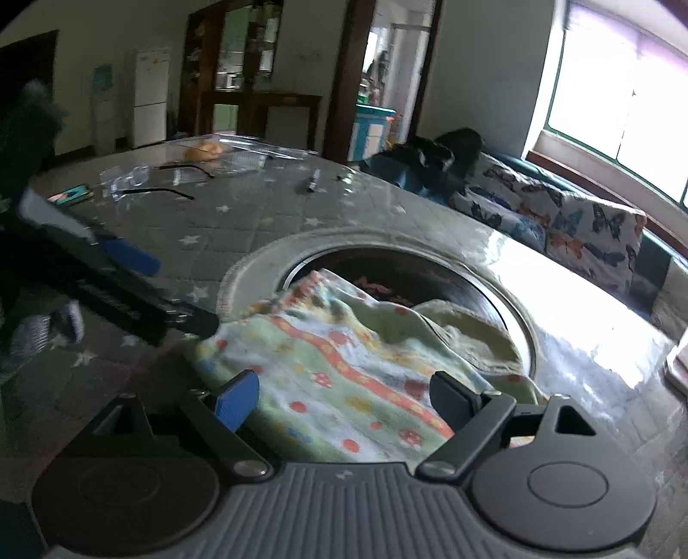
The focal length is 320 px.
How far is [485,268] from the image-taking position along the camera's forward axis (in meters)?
0.395

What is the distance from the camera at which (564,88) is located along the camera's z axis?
1708 mm

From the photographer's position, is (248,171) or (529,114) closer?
(248,171)

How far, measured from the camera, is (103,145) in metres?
3.223

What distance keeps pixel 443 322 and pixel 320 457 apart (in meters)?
0.171

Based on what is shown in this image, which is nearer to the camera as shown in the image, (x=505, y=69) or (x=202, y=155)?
(x=202, y=155)

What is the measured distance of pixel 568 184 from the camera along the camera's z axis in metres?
1.498

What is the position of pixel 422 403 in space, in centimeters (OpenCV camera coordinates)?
(4.9, 6.4, 18.4)

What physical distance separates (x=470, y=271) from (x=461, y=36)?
2.148 meters

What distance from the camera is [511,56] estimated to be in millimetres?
1379

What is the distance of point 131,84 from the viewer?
2.809 metres

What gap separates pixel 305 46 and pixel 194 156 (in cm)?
260.6

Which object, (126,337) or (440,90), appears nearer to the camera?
(126,337)

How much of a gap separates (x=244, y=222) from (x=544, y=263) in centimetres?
46.7

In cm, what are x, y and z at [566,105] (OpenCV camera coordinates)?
(182.8, -157.8, 176.9)

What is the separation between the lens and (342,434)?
156mm

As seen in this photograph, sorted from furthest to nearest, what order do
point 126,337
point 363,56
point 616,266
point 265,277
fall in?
point 363,56 > point 616,266 > point 265,277 > point 126,337

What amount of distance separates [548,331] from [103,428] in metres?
0.379

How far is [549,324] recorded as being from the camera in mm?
314

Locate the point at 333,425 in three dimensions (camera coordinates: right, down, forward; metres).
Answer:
(-0.005, 0.067, 0.159)

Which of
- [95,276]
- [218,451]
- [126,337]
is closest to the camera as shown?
[218,451]

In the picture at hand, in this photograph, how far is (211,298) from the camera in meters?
0.261

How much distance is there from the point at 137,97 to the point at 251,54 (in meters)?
1.667
